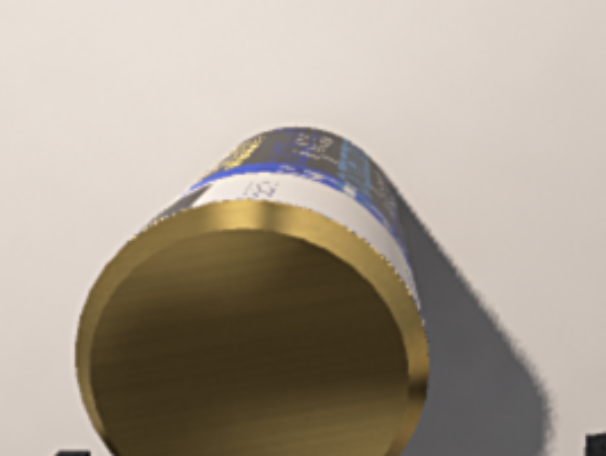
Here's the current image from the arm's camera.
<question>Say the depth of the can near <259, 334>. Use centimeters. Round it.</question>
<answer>13</answer>
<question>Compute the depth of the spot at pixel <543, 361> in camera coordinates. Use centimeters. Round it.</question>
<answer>26</answer>
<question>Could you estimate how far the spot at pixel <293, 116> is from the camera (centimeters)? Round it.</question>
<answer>24</answer>
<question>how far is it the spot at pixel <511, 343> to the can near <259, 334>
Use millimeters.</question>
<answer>152</answer>
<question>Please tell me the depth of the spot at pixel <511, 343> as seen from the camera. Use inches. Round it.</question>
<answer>10</answer>
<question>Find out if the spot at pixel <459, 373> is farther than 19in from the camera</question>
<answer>no</answer>
